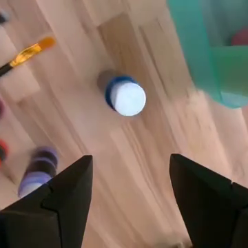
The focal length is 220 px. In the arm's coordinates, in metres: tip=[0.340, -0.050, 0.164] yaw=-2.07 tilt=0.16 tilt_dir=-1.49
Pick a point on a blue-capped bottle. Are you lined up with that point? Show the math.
Blue-capped bottle: at (123, 95)
Where the gripper would land: (103, 101)
Gap right in the image ≈ 0.007 m
Gap up in the image ≈ 0.021 m
Image right, in the arm's axes = (cos(yaw), sin(yaw)) = (cos(-2.07), sin(-2.07)) = (-0.479, -0.878)
Image up, in the arm's axes = (-sin(yaw), cos(yaw)) = (0.878, -0.479)
Move = gap right * image right + gap up * image up = 0.007 * (-0.479, -0.878) + 0.021 * (0.878, -0.479) = (0.015, -0.016) m
Target = tip + move = (0.340, -0.050) + (0.015, -0.016) = (0.355, -0.066) m
Length of the move = sqrt(0.015^2 + (-0.016)^2) = 0.022 m
Lined up (within 0.02 m)? 0.022 >= 0.02, so no
